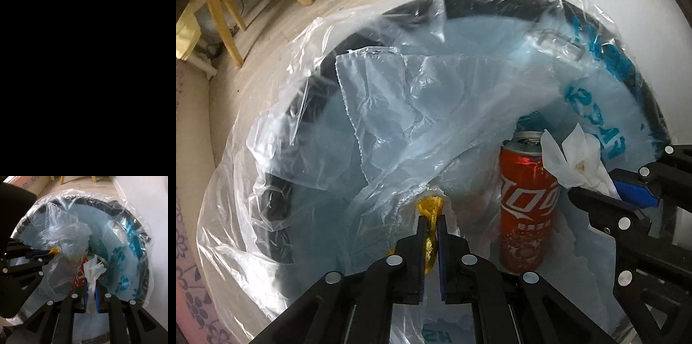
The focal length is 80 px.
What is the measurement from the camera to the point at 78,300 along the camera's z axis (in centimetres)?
7.0

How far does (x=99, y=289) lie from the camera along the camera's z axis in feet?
0.279

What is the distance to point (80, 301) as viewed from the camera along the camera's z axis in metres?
0.068
